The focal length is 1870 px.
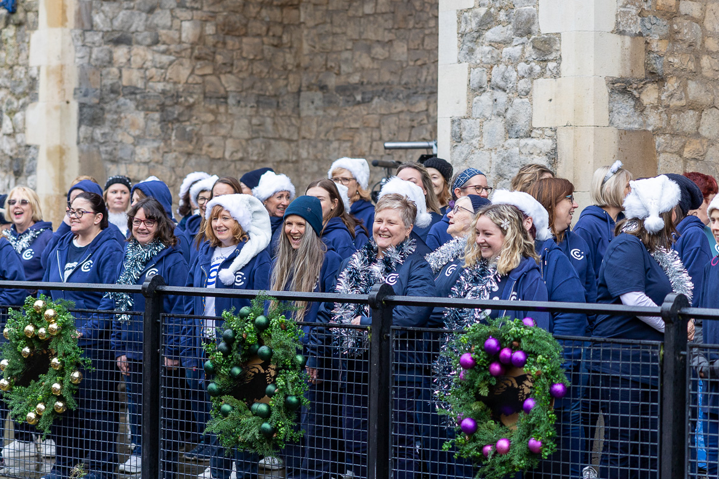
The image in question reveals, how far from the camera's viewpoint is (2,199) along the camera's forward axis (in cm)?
1823

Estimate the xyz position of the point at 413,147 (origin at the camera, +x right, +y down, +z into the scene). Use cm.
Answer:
(60, -102, 2062)

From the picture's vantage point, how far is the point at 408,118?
24.3 metres

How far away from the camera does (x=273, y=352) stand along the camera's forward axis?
8517 millimetres

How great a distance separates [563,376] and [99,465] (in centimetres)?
348

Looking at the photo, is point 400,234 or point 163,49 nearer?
point 400,234

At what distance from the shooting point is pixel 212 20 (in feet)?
79.3

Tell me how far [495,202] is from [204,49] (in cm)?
1529

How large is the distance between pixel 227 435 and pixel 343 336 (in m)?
0.72

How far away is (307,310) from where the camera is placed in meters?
9.90

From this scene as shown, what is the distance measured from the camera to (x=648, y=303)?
28.8 ft

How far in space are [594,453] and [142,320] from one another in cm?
330

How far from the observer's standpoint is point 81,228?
11690 mm

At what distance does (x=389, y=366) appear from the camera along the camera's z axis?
809 centimetres

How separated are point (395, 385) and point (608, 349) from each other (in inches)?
37.2

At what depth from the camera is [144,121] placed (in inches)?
913

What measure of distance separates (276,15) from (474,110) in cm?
984

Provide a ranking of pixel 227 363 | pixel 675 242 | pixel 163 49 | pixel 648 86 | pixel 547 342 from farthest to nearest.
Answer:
pixel 163 49
pixel 648 86
pixel 675 242
pixel 227 363
pixel 547 342

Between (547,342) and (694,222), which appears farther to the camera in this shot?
(694,222)

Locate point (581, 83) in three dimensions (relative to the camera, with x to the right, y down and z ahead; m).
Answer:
(1.76, -1.24, 14.86)

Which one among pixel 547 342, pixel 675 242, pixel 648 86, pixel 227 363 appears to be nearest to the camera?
pixel 547 342

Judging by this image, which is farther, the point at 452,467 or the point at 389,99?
the point at 389,99

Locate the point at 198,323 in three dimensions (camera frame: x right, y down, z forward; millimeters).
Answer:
(-878, 456, 10185)
